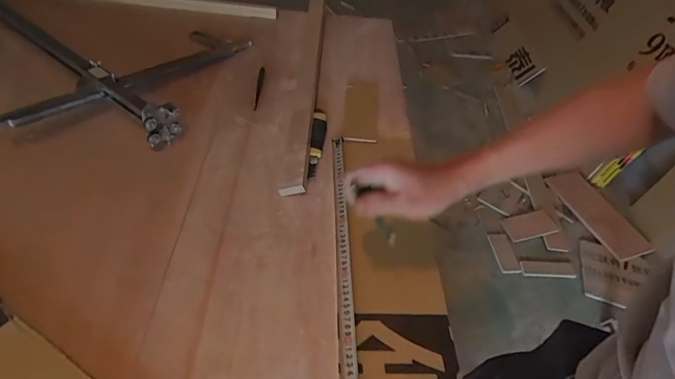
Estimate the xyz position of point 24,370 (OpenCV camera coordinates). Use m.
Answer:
(-0.357, 0.206, 0.468)

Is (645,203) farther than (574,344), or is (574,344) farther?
(645,203)

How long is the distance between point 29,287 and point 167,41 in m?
0.65

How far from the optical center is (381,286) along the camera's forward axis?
0.59 metres

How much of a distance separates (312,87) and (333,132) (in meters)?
0.15

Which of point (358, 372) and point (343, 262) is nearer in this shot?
point (358, 372)

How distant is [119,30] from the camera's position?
3.030ft

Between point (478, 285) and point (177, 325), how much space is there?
3.923 feet

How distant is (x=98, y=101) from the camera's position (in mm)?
729

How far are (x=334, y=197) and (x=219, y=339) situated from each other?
292 mm

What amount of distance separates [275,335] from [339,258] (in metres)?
0.14

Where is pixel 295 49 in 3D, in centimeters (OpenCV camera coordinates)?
(-10.4, -34.9, 102.3)

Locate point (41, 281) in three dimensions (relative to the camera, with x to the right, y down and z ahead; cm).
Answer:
(-40.2, 12.5, 55.7)

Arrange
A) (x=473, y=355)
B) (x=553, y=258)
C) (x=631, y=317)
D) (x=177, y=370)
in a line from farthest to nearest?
(x=553, y=258), (x=473, y=355), (x=177, y=370), (x=631, y=317)

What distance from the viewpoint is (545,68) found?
2.30 meters

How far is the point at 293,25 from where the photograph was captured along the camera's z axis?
1.18 m

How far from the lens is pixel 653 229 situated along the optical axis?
1631 millimetres

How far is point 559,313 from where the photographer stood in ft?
4.72

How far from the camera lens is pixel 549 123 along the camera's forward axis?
44.7cm

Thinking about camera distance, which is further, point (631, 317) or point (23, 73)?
point (23, 73)

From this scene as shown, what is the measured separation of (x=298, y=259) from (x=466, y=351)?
987 mm

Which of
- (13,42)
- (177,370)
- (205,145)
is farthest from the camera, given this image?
(13,42)

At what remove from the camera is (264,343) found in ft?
1.76
